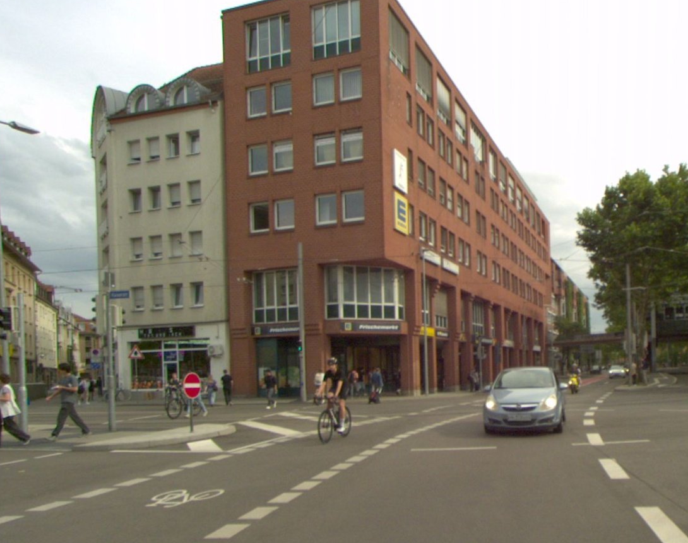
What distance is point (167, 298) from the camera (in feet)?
123

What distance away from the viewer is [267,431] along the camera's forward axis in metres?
16.1

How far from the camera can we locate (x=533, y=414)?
1144cm

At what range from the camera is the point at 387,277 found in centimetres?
3364

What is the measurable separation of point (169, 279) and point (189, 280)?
1.45m

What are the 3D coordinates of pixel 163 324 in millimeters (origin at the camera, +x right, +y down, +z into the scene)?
(-9979, 3403, 37419)

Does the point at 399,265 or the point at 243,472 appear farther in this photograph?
the point at 399,265

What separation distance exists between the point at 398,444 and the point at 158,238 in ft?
98.7

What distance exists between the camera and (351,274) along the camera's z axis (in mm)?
33175

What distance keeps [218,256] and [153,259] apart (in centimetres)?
481

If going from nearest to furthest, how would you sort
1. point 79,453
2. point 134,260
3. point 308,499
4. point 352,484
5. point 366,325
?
point 308,499
point 352,484
point 79,453
point 366,325
point 134,260

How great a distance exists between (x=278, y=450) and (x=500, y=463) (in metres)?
4.70

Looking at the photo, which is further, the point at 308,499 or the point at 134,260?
the point at 134,260

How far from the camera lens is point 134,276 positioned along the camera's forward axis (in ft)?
128

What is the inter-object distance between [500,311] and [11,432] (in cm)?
4411

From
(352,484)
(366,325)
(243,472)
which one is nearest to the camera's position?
(352,484)

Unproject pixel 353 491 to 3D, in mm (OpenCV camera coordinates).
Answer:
(159, 2968, 7608)

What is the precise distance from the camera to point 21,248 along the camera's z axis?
78.5 meters

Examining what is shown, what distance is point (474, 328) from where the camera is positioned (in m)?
44.0

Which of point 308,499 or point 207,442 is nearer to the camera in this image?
point 308,499

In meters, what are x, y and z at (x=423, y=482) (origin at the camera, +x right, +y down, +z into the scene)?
(1.16, 3.03, 7.94)

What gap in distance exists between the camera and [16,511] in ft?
27.2

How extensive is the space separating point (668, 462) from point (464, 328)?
3557cm
